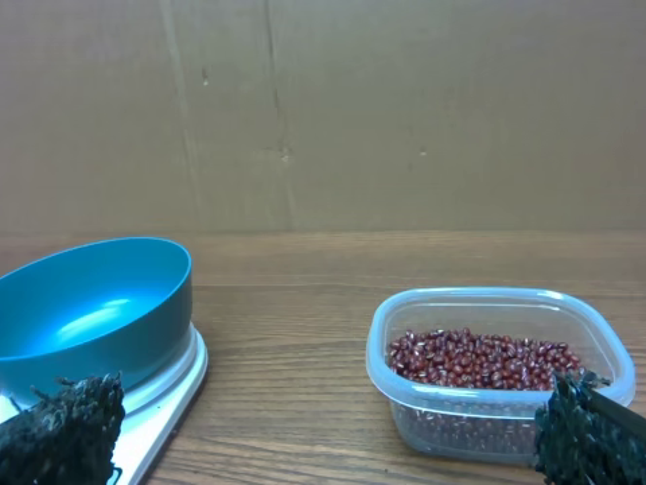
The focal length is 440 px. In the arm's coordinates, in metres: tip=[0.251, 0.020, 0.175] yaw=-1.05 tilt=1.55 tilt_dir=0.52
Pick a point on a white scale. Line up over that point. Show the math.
White scale: at (158, 399)
Going straight down, the gripper lands: below the image
Error right in the image: about -0.148 m
Error up in the image: about 0.172 m
Image right, in the arm's axes = (cos(yaw), sin(yaw)) = (cos(-1.05), sin(-1.05)) = (0.498, -0.867)
Image up, in the arm's axes = (-sin(yaw), cos(yaw)) = (0.867, 0.498)
Move = error right * image right + error up * image up = -0.148 * (0.498, -0.867) + 0.172 * (0.867, 0.498) = (0.075, 0.214) m
Goal = tip + move = (0.251, 0.020) + (0.075, 0.214) = (0.326, 0.234) m
Length of the move = sqrt(0.075^2 + 0.214^2) = 0.227 m
Lined up already (within 0.02 m)? 0.227 >= 0.02, so no
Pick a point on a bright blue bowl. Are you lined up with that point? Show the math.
Bright blue bowl: at (82, 317)
Going straight down, the gripper lands: below the image
Error right in the image: about -0.245 m
Error up in the image: about 0.255 m
Image right, in the arm's axes = (cos(yaw), sin(yaw)) = (cos(-1.05), sin(-1.05)) = (0.498, -0.867)
Image up, in the arm's axes = (-sin(yaw), cos(yaw)) = (0.867, 0.498)
Move = error right * image right + error up * image up = -0.245 * (0.498, -0.867) + 0.255 * (0.867, 0.498) = (0.099, 0.339) m
Goal = tip + move = (0.251, 0.020) + (0.099, 0.339) = (0.350, 0.359) m
Length of the move = sqrt(0.099^2 + 0.339^2) = 0.353 m
Lined up (within 0.02 m)? 0.353 >= 0.02, so no
